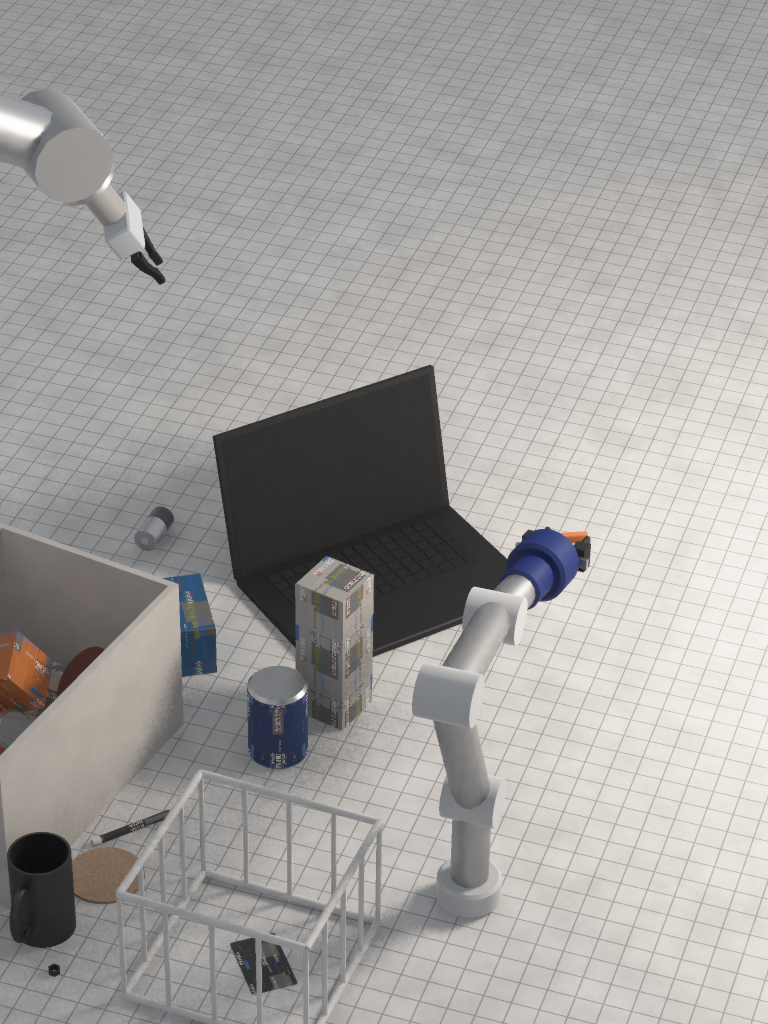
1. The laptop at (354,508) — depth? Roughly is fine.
Roughly 3.8 meters.
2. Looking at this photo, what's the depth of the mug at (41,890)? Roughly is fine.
That's 3.1 meters.
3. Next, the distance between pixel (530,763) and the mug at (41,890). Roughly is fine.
Straight line: 0.7 meters.
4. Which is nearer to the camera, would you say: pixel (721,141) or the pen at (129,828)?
That would be the pen at (129,828).
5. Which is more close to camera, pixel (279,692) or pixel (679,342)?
Pixel (279,692) is closer.
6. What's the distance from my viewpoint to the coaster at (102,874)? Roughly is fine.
Maybe 3.3 meters.
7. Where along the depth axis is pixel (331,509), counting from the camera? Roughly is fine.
Roughly 3.8 meters from the viewpoint.
